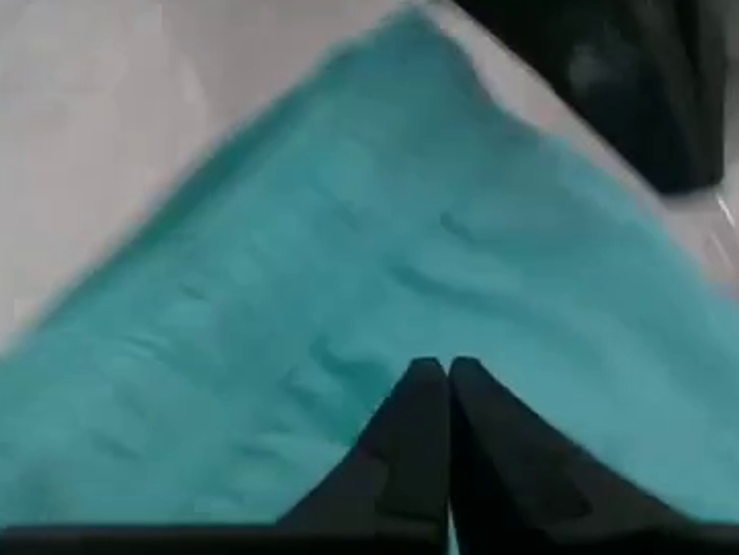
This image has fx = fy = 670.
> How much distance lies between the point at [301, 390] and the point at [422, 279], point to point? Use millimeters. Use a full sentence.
The segment joining the point at [301, 390] and the point at [422, 279] has a length of 71 mm.
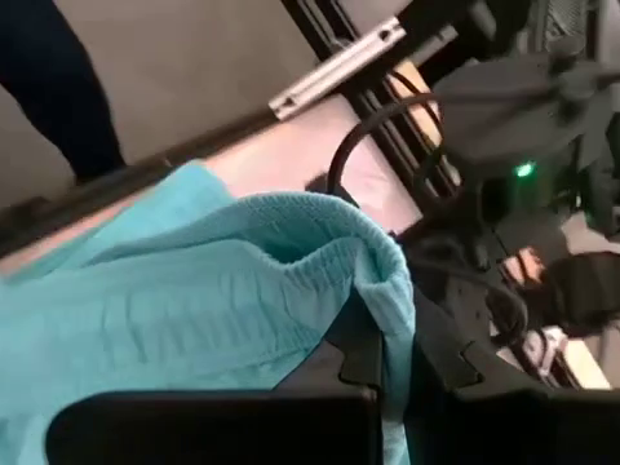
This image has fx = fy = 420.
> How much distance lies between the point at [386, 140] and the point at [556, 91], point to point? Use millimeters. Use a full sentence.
The segment joining the point at [386, 140] and the point at [556, 91] has a length of 298 mm.
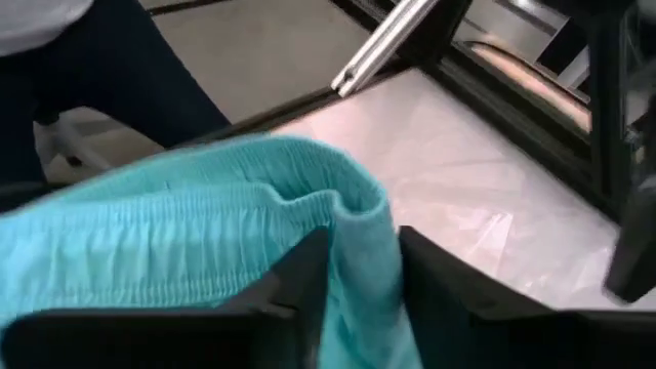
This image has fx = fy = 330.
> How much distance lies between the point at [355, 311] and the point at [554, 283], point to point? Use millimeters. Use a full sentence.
The segment joining the point at [355, 311] and the point at [554, 283] has a length of 225 mm.
